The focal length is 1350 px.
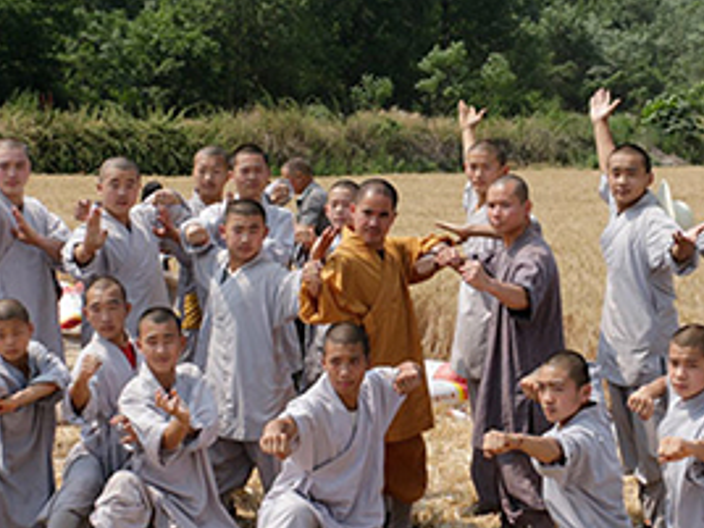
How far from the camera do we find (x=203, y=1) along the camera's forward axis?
51.5m

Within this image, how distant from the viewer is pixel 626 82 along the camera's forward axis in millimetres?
63015

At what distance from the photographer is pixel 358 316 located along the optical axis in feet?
24.5

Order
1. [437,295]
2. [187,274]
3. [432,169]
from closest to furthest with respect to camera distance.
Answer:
[187,274] < [437,295] < [432,169]

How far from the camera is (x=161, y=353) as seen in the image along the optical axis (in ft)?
22.4

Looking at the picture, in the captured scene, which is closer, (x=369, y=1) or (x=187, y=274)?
(x=187, y=274)

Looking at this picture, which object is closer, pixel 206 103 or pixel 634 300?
pixel 634 300

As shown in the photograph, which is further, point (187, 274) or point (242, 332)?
point (187, 274)

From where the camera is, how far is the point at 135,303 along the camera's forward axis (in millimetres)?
9024

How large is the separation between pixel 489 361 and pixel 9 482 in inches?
104

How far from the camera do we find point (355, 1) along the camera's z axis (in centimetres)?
5749

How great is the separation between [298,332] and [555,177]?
25.8 metres

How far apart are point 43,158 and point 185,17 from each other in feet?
54.4

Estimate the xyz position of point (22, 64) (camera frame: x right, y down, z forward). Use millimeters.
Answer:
(-11896, -7242, 49067)

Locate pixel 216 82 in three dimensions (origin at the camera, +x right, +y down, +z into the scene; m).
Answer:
(-5.09, -6.87, 51.02)

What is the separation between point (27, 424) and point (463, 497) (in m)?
2.87

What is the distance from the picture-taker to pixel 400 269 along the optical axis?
25.2ft

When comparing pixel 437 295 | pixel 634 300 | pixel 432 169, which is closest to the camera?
pixel 634 300

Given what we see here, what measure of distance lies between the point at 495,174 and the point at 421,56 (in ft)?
168

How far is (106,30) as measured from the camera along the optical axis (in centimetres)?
4960

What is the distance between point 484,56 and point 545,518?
54.2 m

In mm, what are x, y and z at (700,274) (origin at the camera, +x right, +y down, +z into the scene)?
(3811, 112, 14590)

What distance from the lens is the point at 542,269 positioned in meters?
7.23
